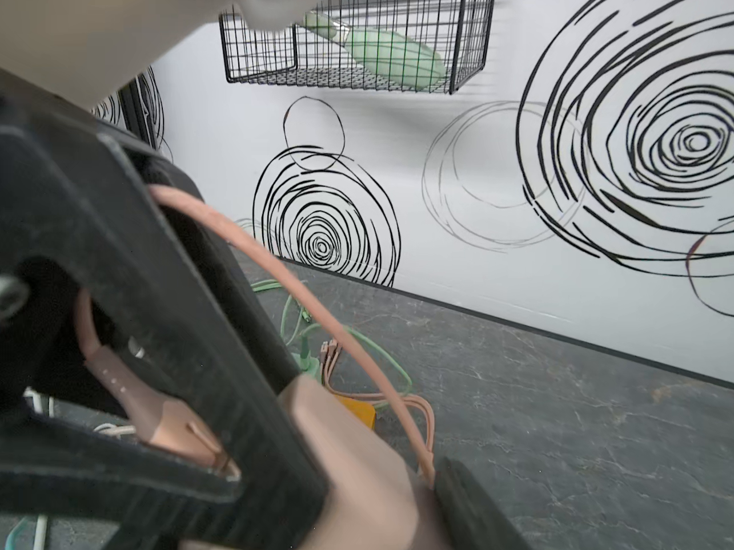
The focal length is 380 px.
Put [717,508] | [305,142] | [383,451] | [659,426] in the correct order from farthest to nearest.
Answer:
[305,142], [659,426], [717,508], [383,451]

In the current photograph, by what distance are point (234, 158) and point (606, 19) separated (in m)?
0.591

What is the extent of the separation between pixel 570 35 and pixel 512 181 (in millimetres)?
162

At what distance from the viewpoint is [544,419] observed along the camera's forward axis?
43.9cm

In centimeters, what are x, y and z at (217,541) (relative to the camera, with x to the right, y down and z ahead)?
(-2.7, 4.4, 6.5)

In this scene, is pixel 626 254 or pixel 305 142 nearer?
pixel 626 254

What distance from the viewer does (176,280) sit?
6.0cm

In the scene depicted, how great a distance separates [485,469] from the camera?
1.256 feet

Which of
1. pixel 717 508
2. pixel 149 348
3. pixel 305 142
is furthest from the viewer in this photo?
pixel 305 142

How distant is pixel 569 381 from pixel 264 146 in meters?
0.577

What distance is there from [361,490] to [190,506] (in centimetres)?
3.1

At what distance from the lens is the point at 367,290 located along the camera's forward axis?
2.052 feet

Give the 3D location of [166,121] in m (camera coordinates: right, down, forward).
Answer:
(-0.437, -0.312, 0.766)

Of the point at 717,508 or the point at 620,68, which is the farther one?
the point at 620,68

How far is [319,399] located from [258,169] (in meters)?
0.694

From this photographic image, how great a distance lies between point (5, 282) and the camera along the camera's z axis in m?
0.050

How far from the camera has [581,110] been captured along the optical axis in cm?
48.1

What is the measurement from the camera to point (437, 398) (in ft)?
1.476

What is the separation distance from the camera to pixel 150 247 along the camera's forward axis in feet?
0.189

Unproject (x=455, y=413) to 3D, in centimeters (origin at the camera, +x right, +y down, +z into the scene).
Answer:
(9.0, 13.9, 43.4)

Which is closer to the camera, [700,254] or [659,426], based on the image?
[659,426]

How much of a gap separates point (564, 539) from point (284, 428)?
0.362 meters

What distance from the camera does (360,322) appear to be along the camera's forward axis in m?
0.557
